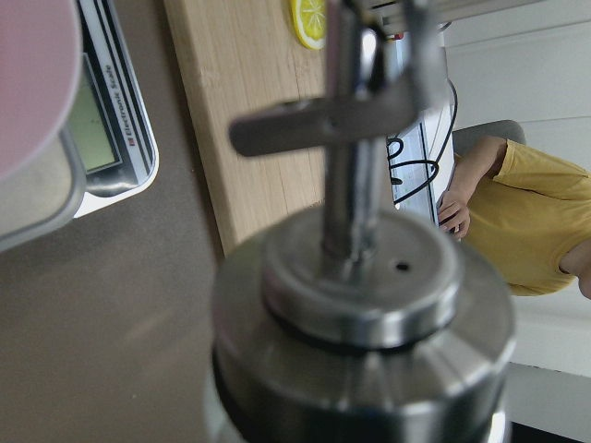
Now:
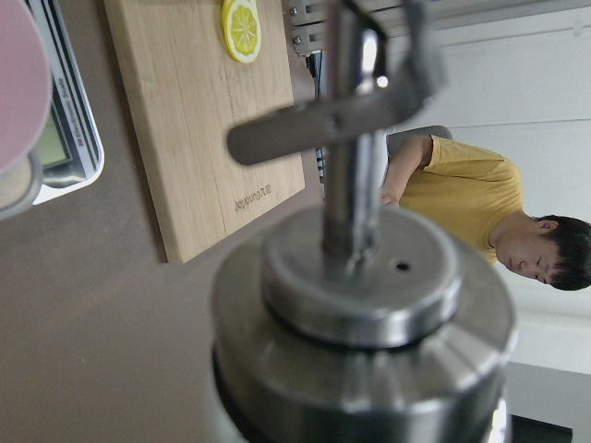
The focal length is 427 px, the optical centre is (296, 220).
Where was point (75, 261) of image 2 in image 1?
[125, 281]
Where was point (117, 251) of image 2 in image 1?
[173, 268]
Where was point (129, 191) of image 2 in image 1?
[187, 198]
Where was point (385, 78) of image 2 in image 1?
moved
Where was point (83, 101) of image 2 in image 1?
[135, 92]
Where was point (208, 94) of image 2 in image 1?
[274, 84]
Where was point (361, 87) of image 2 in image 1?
moved
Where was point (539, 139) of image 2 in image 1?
out of view
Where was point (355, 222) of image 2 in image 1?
moved
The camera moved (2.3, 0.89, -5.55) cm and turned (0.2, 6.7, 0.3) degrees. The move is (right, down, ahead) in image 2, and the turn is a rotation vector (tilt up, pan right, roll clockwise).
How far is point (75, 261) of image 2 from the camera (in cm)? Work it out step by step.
Match in image 1: (125, 281)
Lens distortion: small
Without the rotation = (125, 281) rotated by (-0.2, -6.7, -0.3) degrees = (64, 287)
Shift in y = 287 − 261 = 26 px
Pixels from centre = 287 − 220 = 67 px
Depth = (focal length × move down − pixels from centre × move ahead) / shift = (427 × 0.89 − 67 × (-5.55)) / 26 = (380.03 − (-371.85)) / 26 = 751.88 / 26 = 28.9 cm
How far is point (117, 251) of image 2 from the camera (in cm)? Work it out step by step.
Match in image 1: (173, 268)
Lens distortion: small
Without the rotation = (173, 268) rotated by (-0.2, -6.7, -0.3) degrees = (117, 272)
Shift in y = 272 − 251 = 21 px
Pixels from centre = 272 − 220 = 52 px
Depth = (focal length × move down − pixels from centre × move ahead) / shift = (427 × 0.89 − 52 × (-5.55)) / 21 = (380.03 − (-288.6)) / 21 = 668.63 / 21 = 31.8 cm
